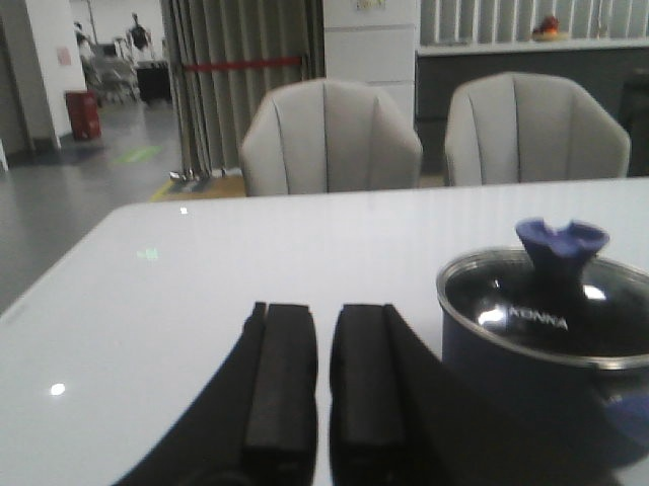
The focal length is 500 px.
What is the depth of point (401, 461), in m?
0.075
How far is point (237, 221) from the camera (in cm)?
81.6
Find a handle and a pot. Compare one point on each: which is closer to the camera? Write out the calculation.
Handle: pixel (560, 252), depth ≈ 33.8 cm
Pot: pixel (573, 370), depth ≈ 29.9 cm
Compare the depths: 29.9 < 33.8
Answer: pot
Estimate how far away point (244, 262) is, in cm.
66.2
